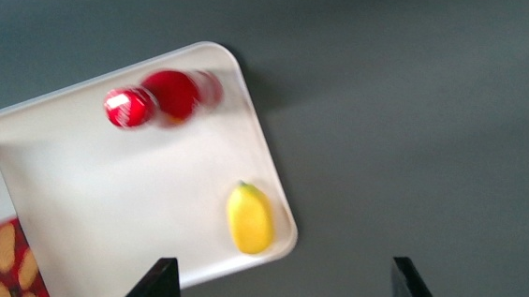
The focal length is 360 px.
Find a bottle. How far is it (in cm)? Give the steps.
Location: (169, 95)
Endpoints: (162, 70), (164, 126)
Span in the image = sqrt((164 - 162)^2 + (126 - 70)^2) = 56 px
Real span: about 4.6 cm
Depth = focal length * real span / span in the image = 360 * 4.6 / 56 = 29.6 cm
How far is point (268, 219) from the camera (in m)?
0.40
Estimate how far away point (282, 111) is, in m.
0.42
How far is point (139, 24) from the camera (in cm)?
39.6
